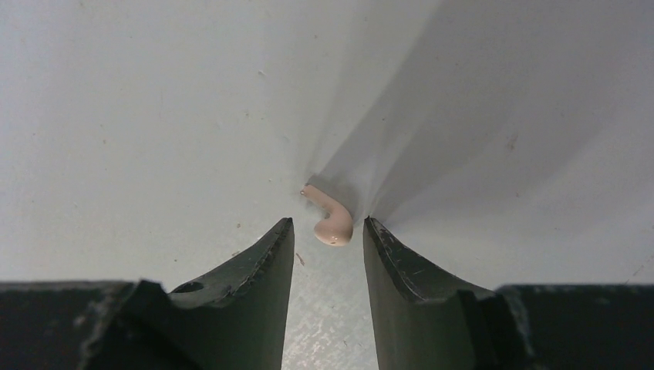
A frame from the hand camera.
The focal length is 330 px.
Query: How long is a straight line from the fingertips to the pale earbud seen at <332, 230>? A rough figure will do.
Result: 5mm
